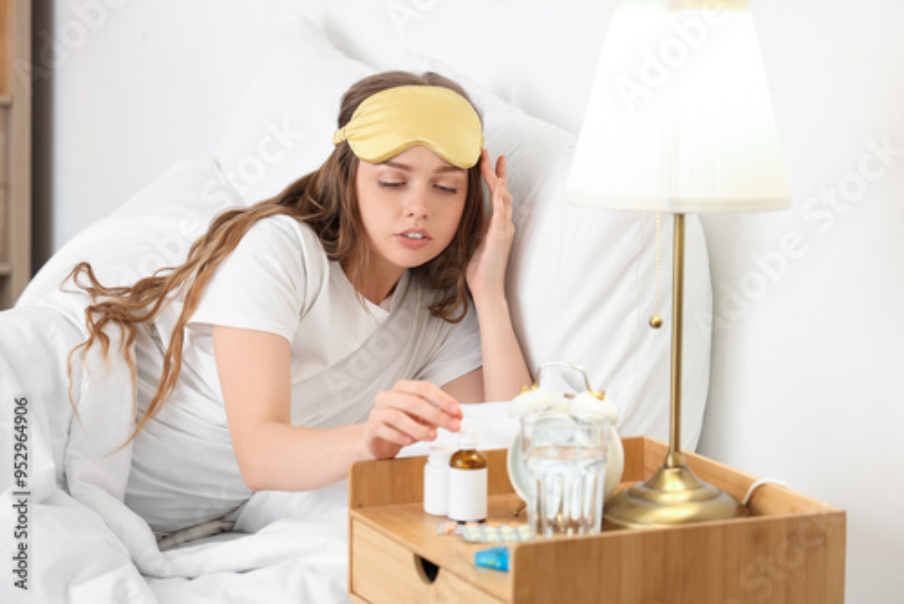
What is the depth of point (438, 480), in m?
2.115
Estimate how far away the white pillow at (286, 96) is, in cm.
315.1
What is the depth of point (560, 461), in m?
1.973
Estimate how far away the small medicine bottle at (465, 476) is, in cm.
208.2
